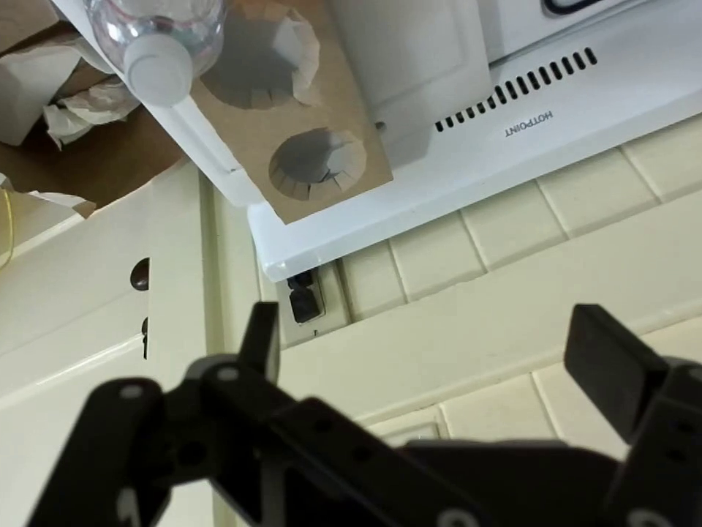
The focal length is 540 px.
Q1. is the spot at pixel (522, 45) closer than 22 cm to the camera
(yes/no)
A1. No

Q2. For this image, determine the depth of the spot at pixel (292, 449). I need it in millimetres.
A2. 86 mm

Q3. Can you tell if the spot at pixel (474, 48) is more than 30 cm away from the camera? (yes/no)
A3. Yes

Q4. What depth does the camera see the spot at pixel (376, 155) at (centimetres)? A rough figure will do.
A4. 45 cm

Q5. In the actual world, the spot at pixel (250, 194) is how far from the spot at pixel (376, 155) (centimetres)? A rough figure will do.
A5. 17 cm

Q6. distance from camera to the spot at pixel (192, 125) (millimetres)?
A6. 479 mm

